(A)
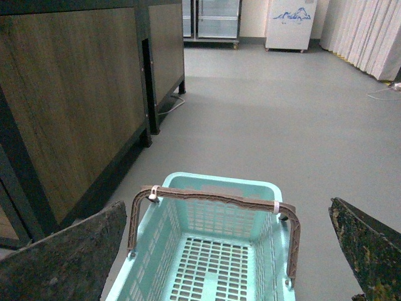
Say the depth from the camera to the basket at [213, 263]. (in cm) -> 64.1
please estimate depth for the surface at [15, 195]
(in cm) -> 49.6
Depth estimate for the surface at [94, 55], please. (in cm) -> 68.7
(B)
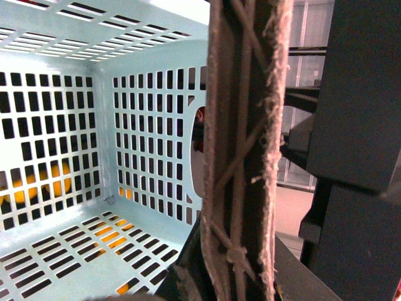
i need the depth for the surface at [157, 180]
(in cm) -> 33.6
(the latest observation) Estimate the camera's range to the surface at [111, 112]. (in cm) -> 35.0
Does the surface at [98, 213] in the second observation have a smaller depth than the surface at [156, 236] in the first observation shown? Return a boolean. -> True
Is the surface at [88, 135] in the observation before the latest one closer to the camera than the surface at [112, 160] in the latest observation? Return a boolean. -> False
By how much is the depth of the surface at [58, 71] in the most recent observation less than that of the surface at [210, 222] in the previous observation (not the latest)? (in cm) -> 38.5
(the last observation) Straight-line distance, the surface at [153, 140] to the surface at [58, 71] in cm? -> 13.8
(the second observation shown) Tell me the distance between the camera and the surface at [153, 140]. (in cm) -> 32.5
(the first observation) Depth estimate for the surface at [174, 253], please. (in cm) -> 64.2
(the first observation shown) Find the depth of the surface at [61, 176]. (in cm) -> 58.7
